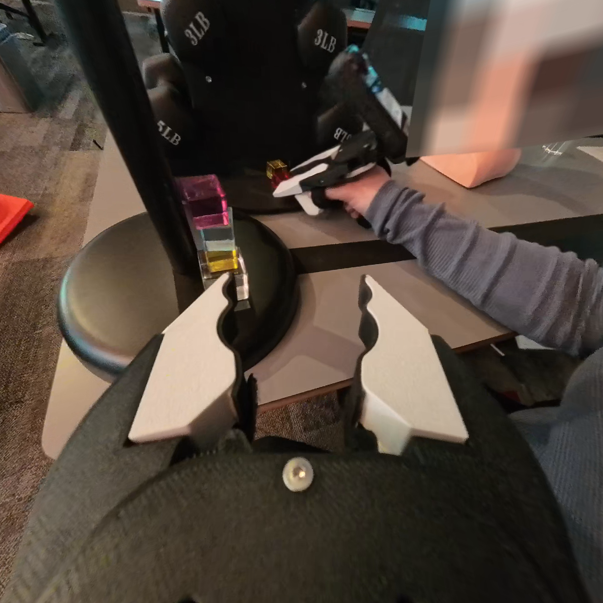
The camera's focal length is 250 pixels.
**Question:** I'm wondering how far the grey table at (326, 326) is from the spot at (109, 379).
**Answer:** 21.1 cm

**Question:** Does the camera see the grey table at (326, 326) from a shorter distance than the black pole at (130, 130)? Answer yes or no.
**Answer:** no

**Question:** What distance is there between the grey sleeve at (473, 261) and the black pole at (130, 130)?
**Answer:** 34.0 cm

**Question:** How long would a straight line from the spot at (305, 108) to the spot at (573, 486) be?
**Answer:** 50.8 cm

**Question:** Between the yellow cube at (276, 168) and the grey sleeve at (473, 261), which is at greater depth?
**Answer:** the yellow cube

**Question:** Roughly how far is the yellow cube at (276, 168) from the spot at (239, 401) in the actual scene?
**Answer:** 43.1 cm

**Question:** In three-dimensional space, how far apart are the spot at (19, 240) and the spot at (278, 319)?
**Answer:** 158.5 cm

